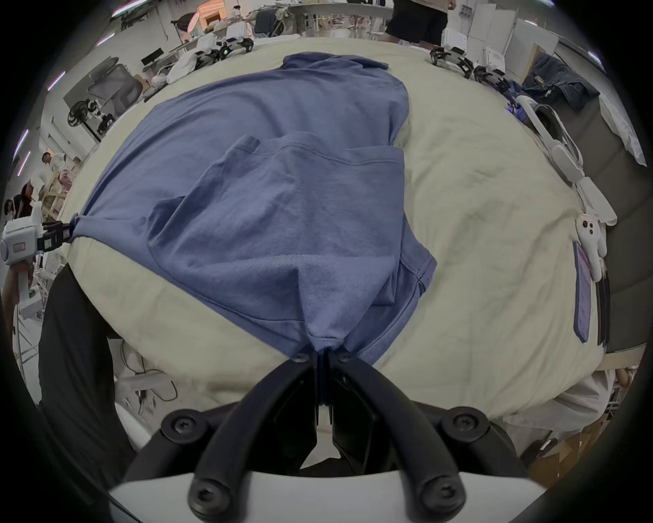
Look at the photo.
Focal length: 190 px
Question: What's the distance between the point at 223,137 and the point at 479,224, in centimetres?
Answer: Just about 28.5 cm.

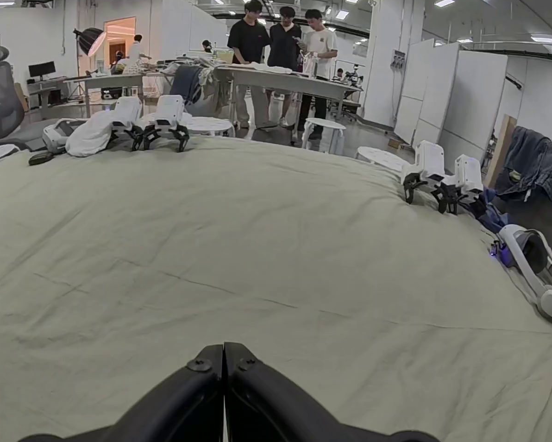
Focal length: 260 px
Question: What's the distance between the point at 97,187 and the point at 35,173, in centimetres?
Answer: Just about 29.6 cm.

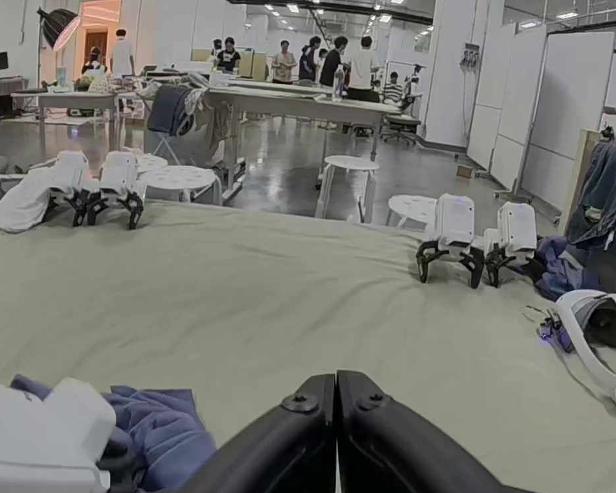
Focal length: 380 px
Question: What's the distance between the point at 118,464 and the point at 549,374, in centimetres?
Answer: Just about 61.7 cm.

